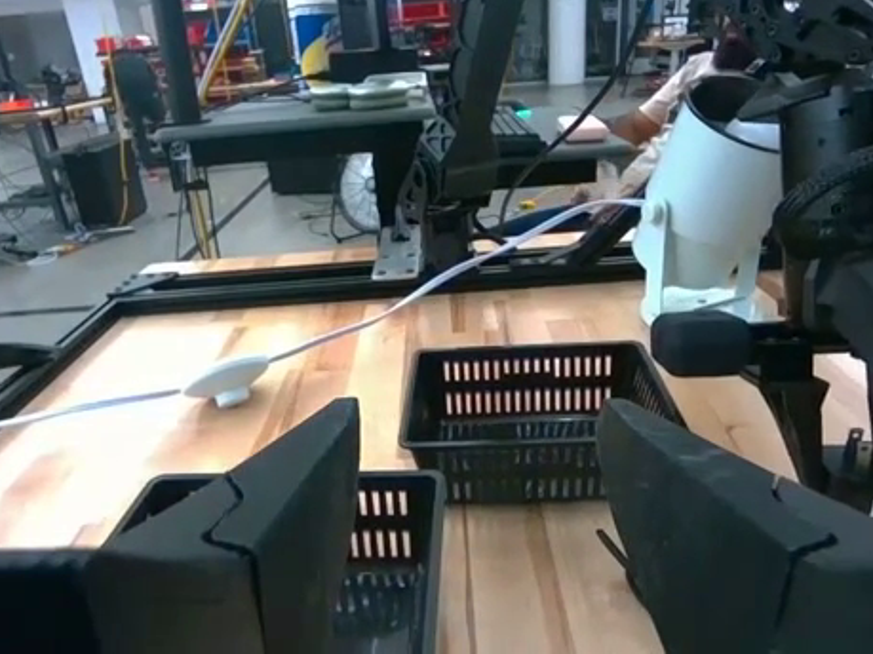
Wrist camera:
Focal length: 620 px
the black baskets at pixel (531, 417) approach-axis distance ahead of gripper:
29.1 centimetres
L/R of the black baskets at pixel (531, 417) w.r.t. gripper:
Right
